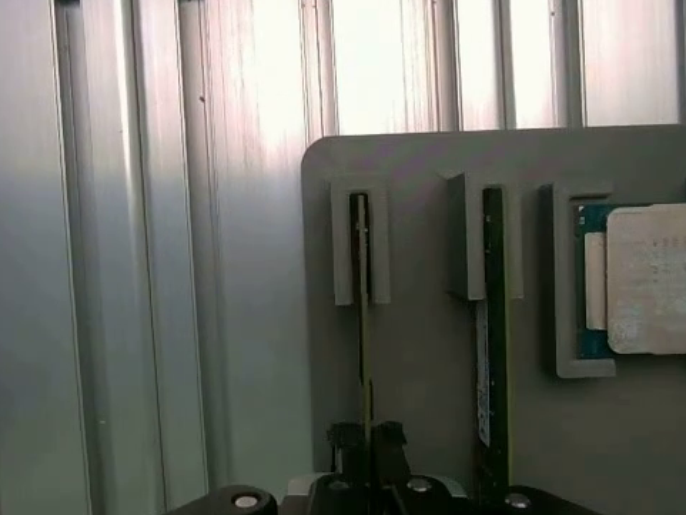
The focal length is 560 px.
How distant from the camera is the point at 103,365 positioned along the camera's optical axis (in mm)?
182

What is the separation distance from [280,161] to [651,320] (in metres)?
0.121

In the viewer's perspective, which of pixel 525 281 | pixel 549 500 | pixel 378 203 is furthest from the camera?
pixel 525 281

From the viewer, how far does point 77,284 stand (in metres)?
0.181

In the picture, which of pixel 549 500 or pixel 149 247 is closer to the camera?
pixel 549 500

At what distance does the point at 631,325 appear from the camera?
163 millimetres

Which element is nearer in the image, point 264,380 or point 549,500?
point 549,500

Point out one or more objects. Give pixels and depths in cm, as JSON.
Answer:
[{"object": "processor lid", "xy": [666, 278], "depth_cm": 16.2}]

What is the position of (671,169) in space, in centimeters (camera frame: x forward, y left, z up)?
(17.5, -10.2, 2.8)

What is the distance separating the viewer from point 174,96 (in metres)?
0.180

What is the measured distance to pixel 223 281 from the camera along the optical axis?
0.594 ft

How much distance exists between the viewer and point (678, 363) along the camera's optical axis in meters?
0.176

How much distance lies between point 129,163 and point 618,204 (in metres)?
0.151

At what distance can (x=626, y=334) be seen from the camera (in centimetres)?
16.3

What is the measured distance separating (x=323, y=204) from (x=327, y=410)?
65 millimetres

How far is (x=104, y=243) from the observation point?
0.593ft

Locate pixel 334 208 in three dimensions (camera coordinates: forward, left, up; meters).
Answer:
(0.154, 0.002, 0.013)

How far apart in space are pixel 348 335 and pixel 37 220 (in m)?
0.107
